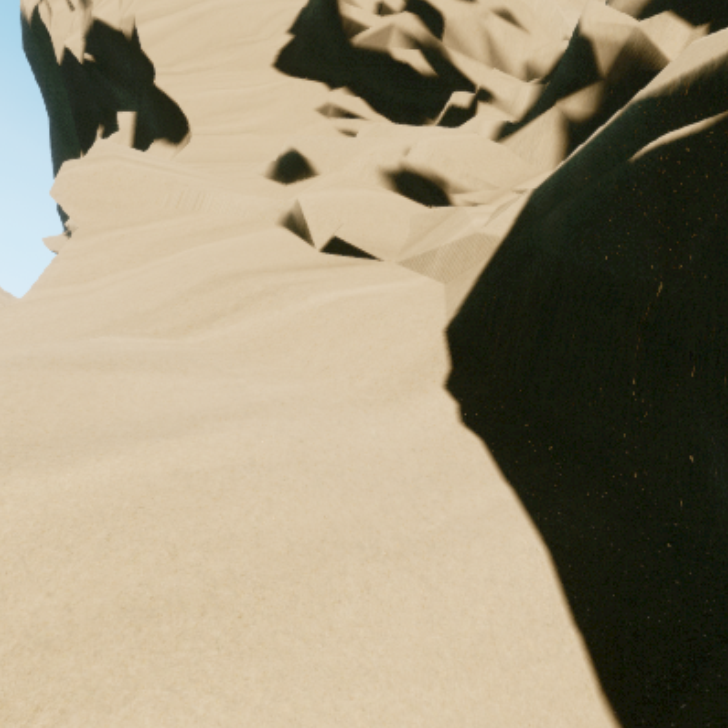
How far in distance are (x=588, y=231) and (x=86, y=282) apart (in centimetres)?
368

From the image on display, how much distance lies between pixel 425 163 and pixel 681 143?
4.10m

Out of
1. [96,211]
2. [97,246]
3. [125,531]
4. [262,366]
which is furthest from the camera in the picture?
[96,211]

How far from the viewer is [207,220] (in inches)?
220

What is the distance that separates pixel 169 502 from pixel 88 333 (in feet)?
6.69

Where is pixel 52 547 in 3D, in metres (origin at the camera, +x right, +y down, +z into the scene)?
(-0.84, 0.49, 1.48)

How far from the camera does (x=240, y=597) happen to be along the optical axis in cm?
154

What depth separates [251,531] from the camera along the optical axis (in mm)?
1748

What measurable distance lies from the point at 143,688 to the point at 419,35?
34.8ft

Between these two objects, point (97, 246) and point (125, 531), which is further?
point (97, 246)

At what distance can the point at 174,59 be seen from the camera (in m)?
12.2

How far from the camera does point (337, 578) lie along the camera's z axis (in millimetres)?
1721

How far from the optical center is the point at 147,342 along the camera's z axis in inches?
120

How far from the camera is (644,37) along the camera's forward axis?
217 inches

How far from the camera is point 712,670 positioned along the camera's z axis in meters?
1.76

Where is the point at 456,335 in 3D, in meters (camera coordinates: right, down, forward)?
(0.47, -0.15, 3.18)

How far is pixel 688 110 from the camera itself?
7.57 feet

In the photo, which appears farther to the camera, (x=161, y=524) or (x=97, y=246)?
(x=97, y=246)

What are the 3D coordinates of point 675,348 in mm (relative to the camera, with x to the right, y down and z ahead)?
(1133, -57, 2295)

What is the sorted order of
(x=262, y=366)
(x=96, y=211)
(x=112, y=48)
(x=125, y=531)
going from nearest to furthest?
(x=125, y=531), (x=262, y=366), (x=96, y=211), (x=112, y=48)

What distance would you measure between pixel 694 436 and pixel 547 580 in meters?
0.77

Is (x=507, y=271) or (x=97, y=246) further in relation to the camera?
(x=97, y=246)

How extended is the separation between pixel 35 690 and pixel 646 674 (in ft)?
5.30
